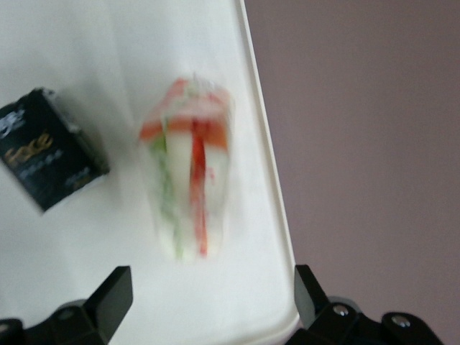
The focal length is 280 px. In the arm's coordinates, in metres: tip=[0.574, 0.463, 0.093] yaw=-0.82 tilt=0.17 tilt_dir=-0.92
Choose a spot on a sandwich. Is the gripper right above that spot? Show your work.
Sandwich: at (188, 173)
Spot straight below the gripper: (206, 226)
Gap right in the picture ≈ -0.012 m
Gap up in the picture ≈ 0.046 m
Picture right, in the arm's axes = (cos(yaw), sin(yaw)) = (cos(-0.82), sin(-0.82)) = (0.682, -0.731)
Picture up, in the arm's axes = (-sin(yaw), cos(yaw)) = (0.731, 0.682)
Move = gap right × picture right + gap up × picture up = -0.012 × (0.682, -0.731) + 0.046 × (0.731, 0.682) = (0.025, 0.040) m
Goal = tip + move = (0.574, 0.463) + (0.025, 0.040) = (0.599, 0.503) m
Length of the move = √(0.025² + 0.040²) = 0.047 m
Lined up (within 0.02 m)? 0.047 ≥ 0.02, so no
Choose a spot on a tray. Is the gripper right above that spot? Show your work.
Tray: at (108, 65)
Spot straight below the gripper: (206, 226)
Gap right in the picture ≈ -0.072 m
Gap up in the picture ≈ 0.131 m
Picture right, in the arm's axes = (cos(yaw), sin(yaw)) = (cos(-0.82), sin(-0.82)) = (0.682, -0.731)
Picture up, in the arm's axes = (-sin(yaw), cos(yaw)) = (0.731, 0.682)
Move = gap right × picture right + gap up × picture up = -0.072 × (0.682, -0.731) + 0.131 × (0.731, 0.682) = (0.047, 0.142) m
Goal = tip + move = (0.574, 0.463) + (0.047, 0.142) = (0.621, 0.605) m
Length of the move = √(0.047² + 0.142²) = 0.150 m
Lined up (within 0.02 m)? 0.150 ≥ 0.02, so no
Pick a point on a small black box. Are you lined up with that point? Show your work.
Small black box: at (50, 147)
Spot straight below the gripper: (206, 226)
Gap right in the picture ≈ -0.108 m
Gap up in the picture ≈ 0.067 m
Picture right, in the arm's axes = (cos(yaw), sin(yaw)) = (cos(-0.82), sin(-0.82)) = (0.682, -0.731)
Picture up, in the arm's axes = (-sin(yaw), cos(yaw)) = (0.731, 0.682)
Move = gap right × picture right + gap up × picture up = -0.108 × (0.682, -0.731) + 0.067 × (0.731, 0.682) = (-0.025, 0.125) m
Goal = tip + move = (0.574, 0.463) + (-0.025, 0.125) = (0.549, 0.588) m
Length of the move = √((-0.025)² + 0.125²) = 0.127 m
Lined up (within 0.02 m)? 0.127 ≥ 0.02, so no
